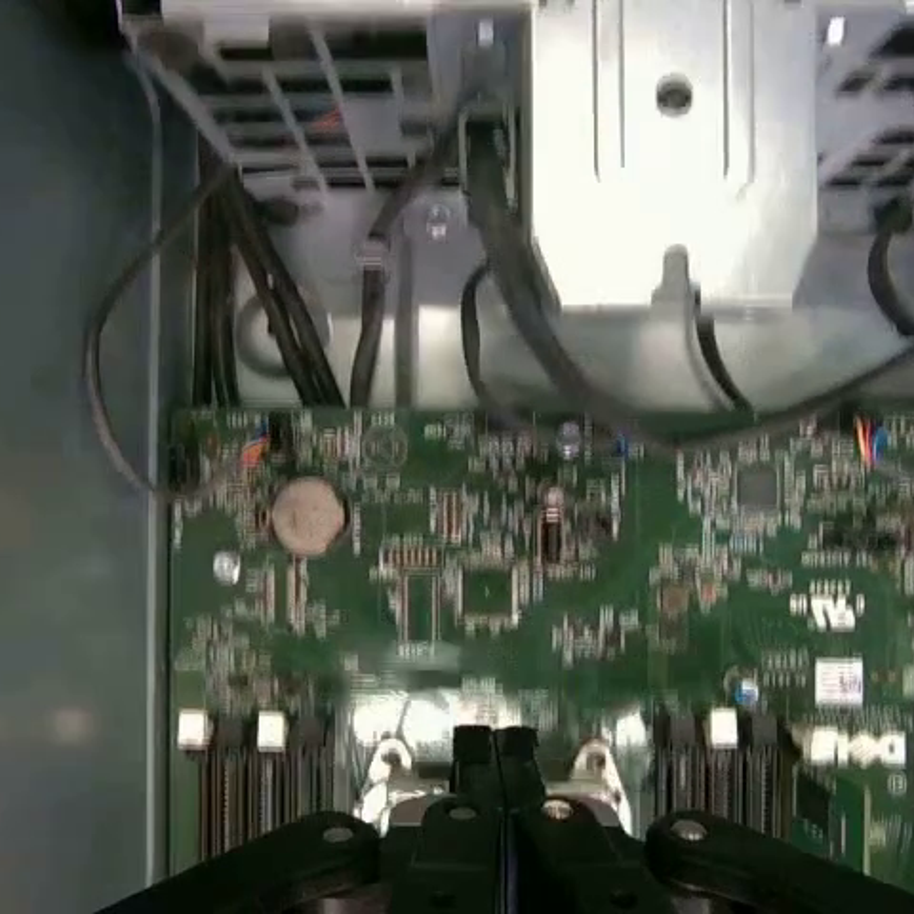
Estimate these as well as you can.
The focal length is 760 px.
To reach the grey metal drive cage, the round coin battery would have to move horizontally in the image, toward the right.
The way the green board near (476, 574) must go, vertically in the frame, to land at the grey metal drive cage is up.
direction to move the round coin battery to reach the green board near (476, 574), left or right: right
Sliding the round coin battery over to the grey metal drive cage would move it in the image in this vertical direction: up.
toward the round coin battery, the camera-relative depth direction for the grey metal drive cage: farther
